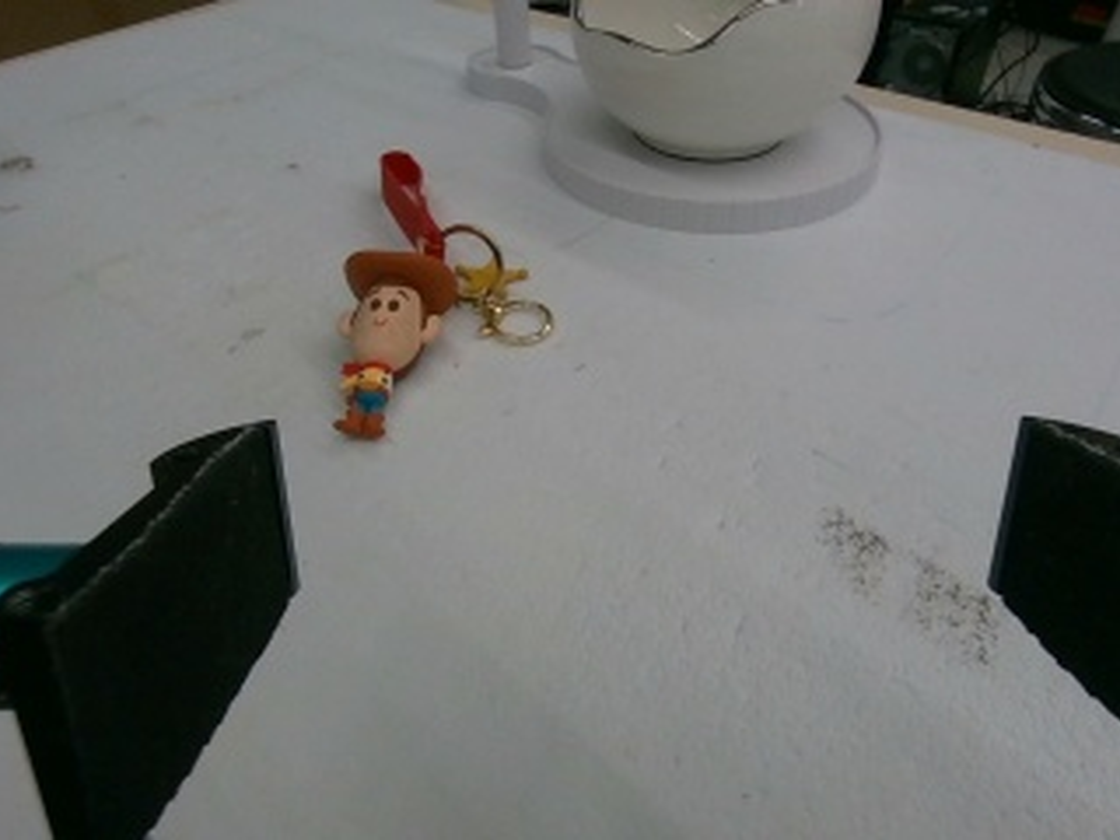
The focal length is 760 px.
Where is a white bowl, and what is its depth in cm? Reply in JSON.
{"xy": [715, 75], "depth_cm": 29.9}
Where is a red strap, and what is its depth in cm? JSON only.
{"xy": [404, 187], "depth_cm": 33.0}
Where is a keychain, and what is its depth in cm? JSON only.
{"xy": [407, 288], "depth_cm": 26.4}
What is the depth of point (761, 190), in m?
0.326
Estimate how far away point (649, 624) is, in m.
0.190
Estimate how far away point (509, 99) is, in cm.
43.7
